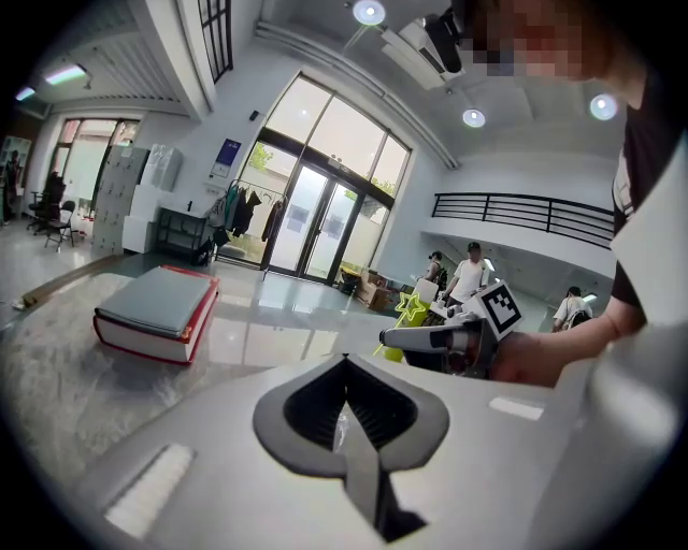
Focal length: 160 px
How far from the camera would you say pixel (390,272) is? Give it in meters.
~4.272 m.
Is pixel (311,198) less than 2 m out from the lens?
No.
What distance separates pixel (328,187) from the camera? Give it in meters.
~3.227 m.
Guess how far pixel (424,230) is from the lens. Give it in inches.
~171.2 in.
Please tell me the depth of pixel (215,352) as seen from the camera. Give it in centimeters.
~22.5 cm.
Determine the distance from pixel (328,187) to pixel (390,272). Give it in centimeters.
~262.6 cm.
